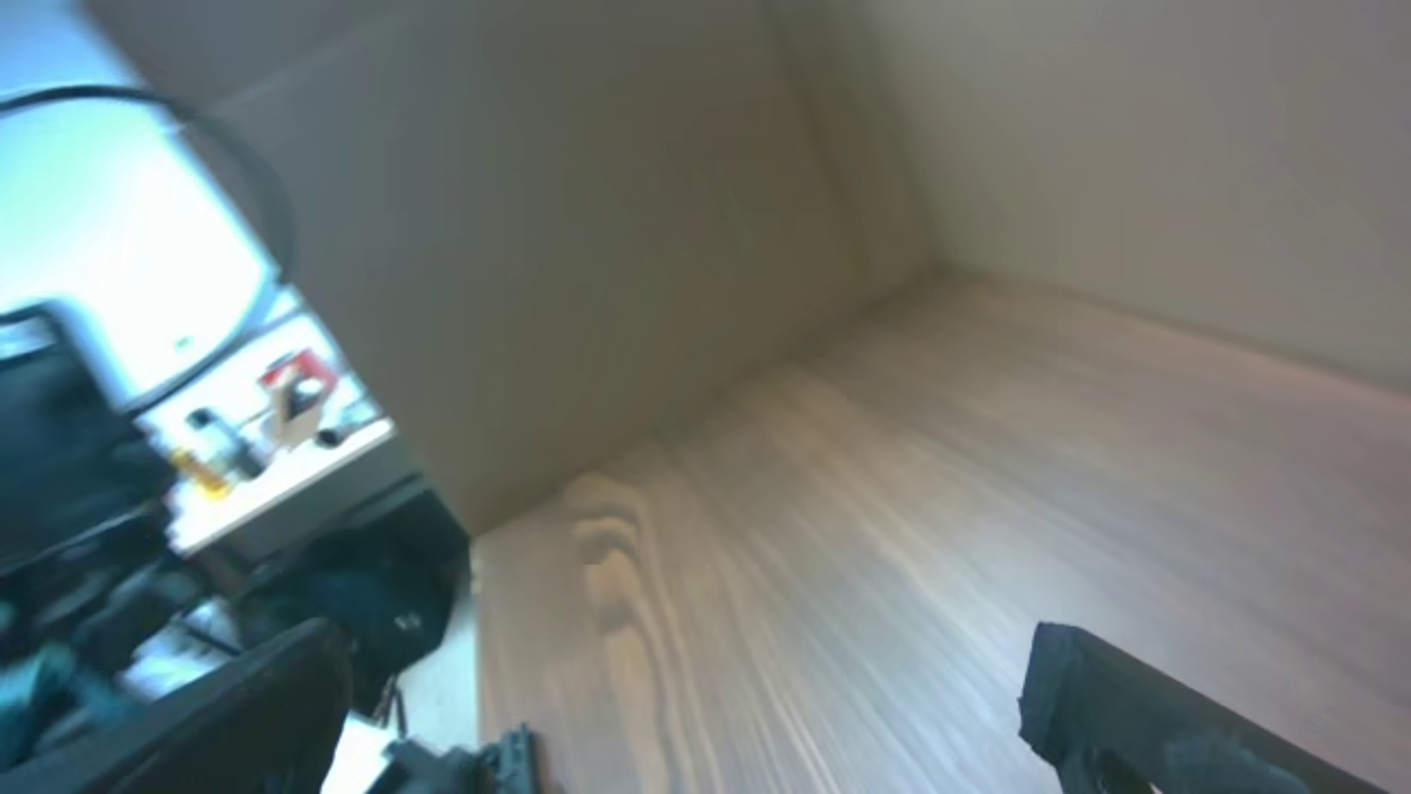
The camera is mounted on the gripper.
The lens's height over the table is 471 mm.
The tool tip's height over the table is 402 mm.
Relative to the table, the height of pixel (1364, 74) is 246 mm.
